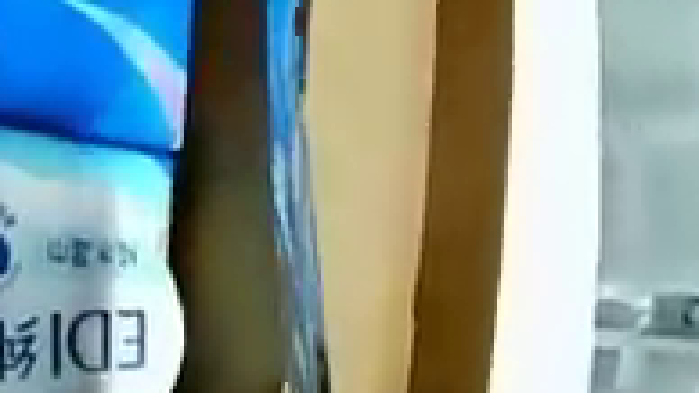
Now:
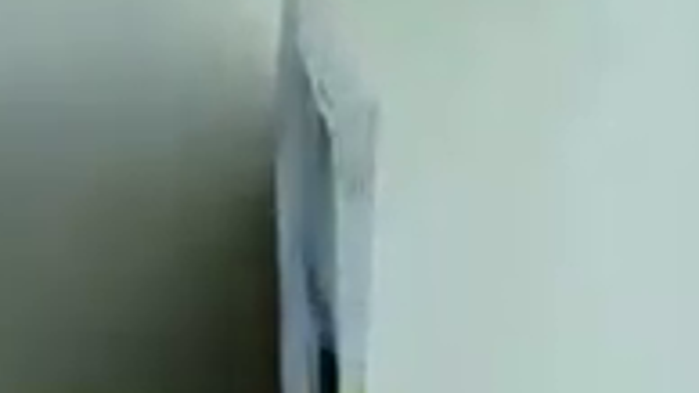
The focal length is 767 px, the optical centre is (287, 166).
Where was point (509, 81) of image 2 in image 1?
out of view
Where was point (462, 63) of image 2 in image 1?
out of view
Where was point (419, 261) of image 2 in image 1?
out of view
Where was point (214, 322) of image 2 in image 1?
out of view
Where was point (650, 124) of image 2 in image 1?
out of view
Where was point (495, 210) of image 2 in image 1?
out of view
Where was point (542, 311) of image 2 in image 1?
out of view
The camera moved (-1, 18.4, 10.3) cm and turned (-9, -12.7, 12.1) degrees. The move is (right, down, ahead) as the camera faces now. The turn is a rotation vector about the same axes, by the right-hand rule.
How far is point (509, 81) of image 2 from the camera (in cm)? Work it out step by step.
Match in image 1: out of view, so can't triangulate
Depth ≈ 23.1 cm
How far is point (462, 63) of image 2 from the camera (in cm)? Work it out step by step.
Match in image 1: out of view, so can't triangulate
Depth ≈ 21.6 cm
